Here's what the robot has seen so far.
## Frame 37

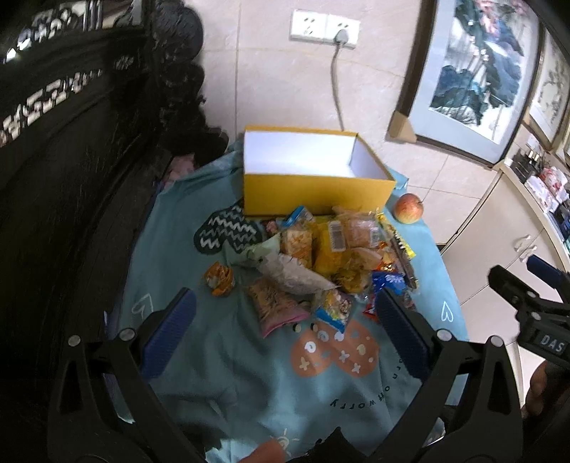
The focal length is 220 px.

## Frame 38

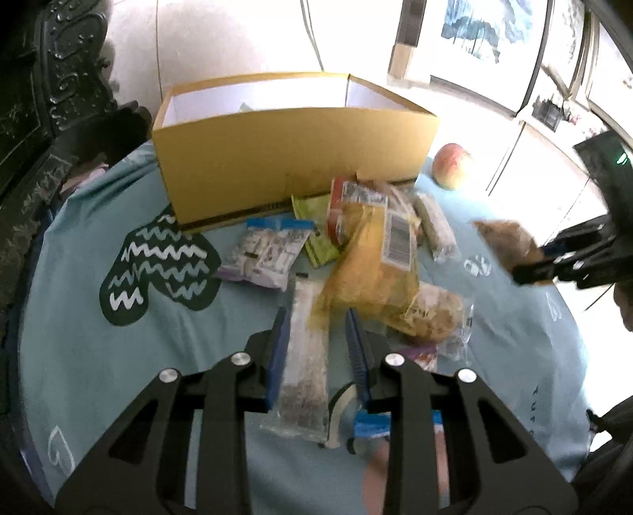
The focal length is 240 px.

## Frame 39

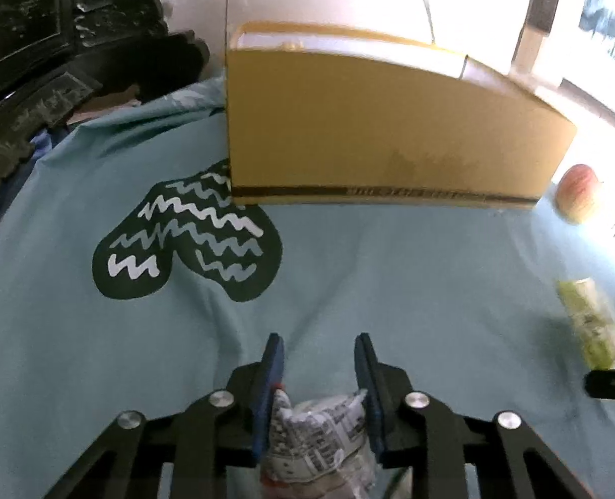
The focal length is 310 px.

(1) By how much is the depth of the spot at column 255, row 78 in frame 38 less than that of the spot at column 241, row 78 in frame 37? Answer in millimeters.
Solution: 161 millimetres.
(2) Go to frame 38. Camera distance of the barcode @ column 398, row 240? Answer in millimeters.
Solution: Approx. 171 millimetres.
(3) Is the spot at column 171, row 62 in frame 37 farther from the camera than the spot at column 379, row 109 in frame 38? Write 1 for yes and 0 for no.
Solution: 1
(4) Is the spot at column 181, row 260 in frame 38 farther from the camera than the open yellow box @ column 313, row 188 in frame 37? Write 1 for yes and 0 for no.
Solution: 0
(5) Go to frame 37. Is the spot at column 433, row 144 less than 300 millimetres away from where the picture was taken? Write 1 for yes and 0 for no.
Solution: 0
